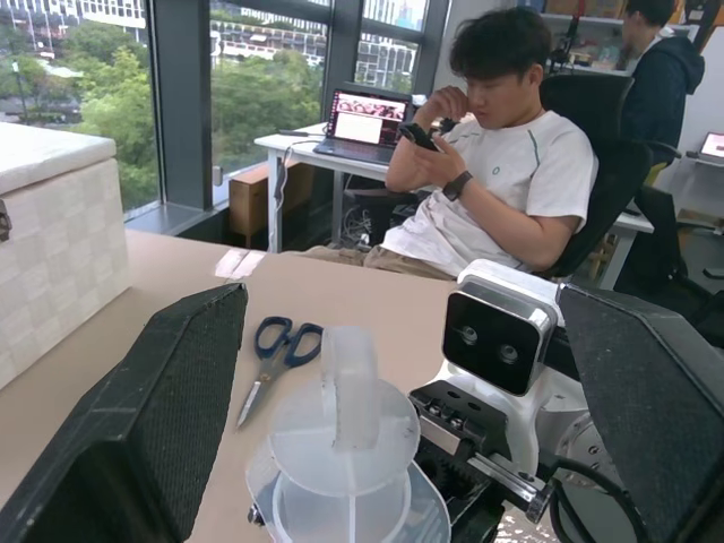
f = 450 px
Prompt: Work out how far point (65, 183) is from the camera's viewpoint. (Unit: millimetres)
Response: Measured from the camera, point (65, 183) is 416 millimetres away.

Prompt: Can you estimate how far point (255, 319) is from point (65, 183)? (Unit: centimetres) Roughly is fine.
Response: Measured point to point, point (65, 183) and point (255, 319) are 23 centimetres apart.

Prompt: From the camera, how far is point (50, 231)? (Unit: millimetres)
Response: The camera is separated from point (50, 231) by 410 millimetres.

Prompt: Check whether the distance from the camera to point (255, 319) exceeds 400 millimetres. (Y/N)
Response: Y

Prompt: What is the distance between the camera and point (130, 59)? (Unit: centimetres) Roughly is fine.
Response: From where the picture was taken, point (130, 59) is about 128 centimetres away.

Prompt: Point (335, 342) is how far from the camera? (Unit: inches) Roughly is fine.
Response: The depth of point (335, 342) is 6 inches.

